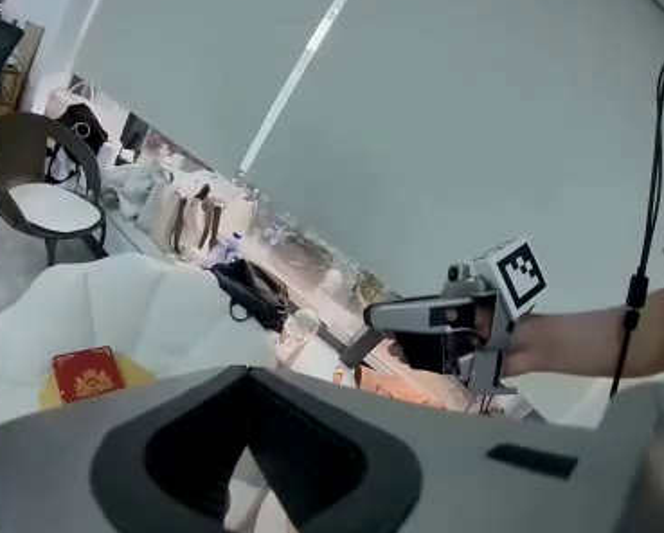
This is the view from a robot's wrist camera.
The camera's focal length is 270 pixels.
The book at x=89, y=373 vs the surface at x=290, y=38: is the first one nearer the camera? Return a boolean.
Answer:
True
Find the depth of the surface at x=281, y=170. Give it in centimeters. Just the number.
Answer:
99.4
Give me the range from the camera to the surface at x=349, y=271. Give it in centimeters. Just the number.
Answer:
152.5
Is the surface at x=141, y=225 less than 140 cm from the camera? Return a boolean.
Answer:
True
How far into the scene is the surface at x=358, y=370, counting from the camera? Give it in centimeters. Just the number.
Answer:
115.1
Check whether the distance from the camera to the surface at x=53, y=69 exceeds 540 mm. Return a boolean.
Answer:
True
